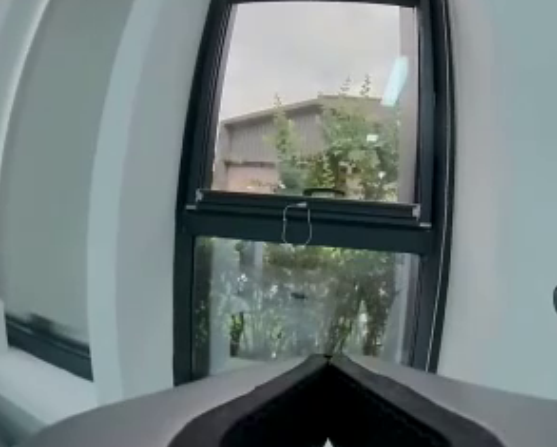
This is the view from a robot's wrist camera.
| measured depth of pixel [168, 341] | 801 millimetres |
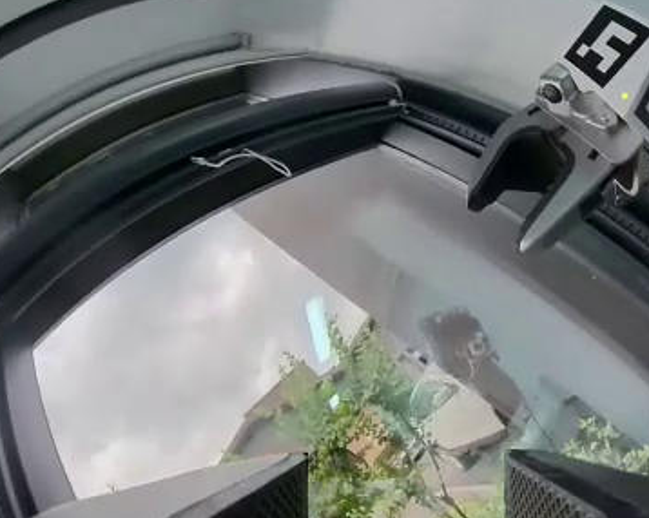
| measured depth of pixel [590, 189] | 130 millimetres |
